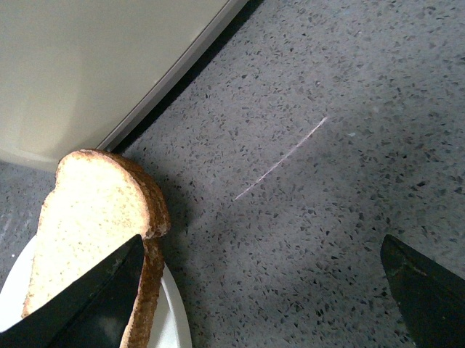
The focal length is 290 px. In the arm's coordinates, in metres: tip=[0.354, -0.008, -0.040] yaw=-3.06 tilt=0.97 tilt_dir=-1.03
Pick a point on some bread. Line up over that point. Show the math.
Bread: at (104, 202)
Spot straight below the gripper: (299, 249)
Gap right in the image ≈ -0.094 m
Gap up in the image ≈ 0.024 m
Image right, in the arm's axes = (cos(yaw), sin(yaw)) = (cos(-3.06), sin(-3.06)) = (-0.997, -0.082)
Image up, in the arm's axes = (-sin(yaw), cos(yaw)) = (0.082, -0.997)
Move = gap right * image right + gap up * image up = -0.094 * (-0.997, -0.082) + 0.024 * (0.082, -0.997) = (0.096, -0.016) m
Goal = tip + move = (0.354, -0.008) + (0.096, -0.016) = (0.450, -0.024) m
Distance to move = sqrt(0.096^2 + (-0.016)^2) = 0.097 m
Lined up before moving (within 0.02 m)? 0.097 >= 0.02, so no
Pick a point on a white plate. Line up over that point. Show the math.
White plate: at (170, 329)
Spot straight below the gripper: (299, 249)
Gap right in the image ≈ -0.070 m
Gap up in the image ≈ -0.040 m
Image right, in the arm's axes = (cos(yaw), sin(yaw)) = (cos(-3.06), sin(-3.06)) = (-0.997, -0.082)
Image up, in the arm's axes = (-sin(yaw), cos(yaw)) = (0.082, -0.997)
Move = gap right * image right + gap up * image up = -0.070 * (-0.997, -0.082) + (-0.040) * (0.082, -0.997) = (0.067, 0.046) m
Goal = tip + move = (0.354, -0.008) + (0.067, 0.046) = (0.421, 0.038) m
Distance to move = sqrt(0.067^2 + 0.046^2) = 0.081 m
Lined up before moving (within 0.02 m)? 0.081 >= 0.02, so no
